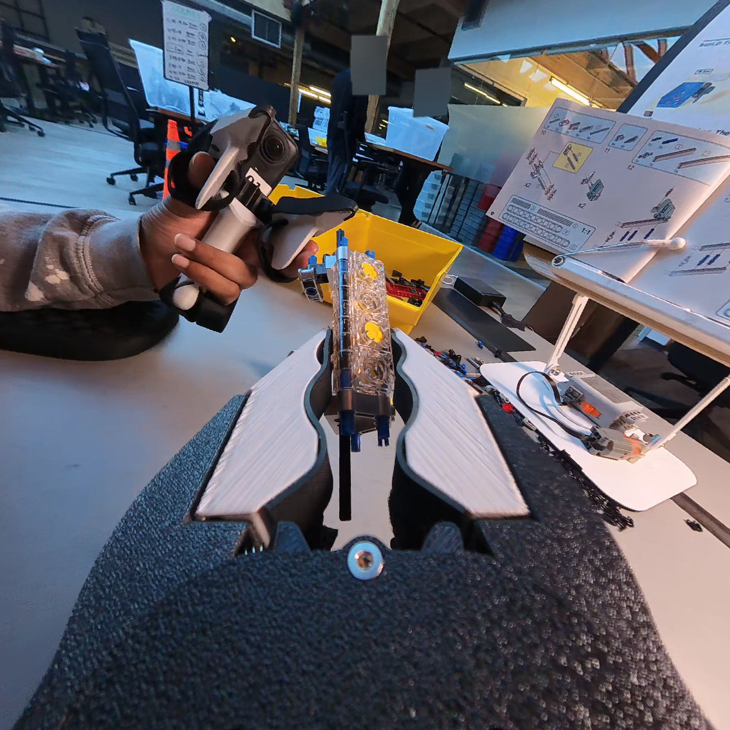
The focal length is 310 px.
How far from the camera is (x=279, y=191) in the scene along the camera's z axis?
1.984 feet

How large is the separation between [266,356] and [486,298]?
0.499 m

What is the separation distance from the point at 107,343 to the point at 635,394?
8.307 feet

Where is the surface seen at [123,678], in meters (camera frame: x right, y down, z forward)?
(-0.031, 0.041, 0.040)

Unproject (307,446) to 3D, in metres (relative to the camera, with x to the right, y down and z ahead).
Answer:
(-0.015, 0.021, 0.078)

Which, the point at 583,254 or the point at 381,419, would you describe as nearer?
the point at 381,419

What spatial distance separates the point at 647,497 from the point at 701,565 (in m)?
0.058

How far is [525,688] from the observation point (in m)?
0.039

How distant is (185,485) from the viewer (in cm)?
6.8

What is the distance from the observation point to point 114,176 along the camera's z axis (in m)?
2.973

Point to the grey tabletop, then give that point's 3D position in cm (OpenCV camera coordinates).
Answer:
[118, 414], at (-19.1, 3.9, 23.7)

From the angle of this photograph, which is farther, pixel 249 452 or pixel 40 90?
pixel 40 90

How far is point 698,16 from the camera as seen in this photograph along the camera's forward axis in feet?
8.556

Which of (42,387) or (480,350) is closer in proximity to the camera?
(42,387)

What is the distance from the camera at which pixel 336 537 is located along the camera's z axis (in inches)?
7.93

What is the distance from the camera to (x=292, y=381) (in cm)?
10.0

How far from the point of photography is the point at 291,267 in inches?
10.05

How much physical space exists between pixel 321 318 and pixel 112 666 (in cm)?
41.9
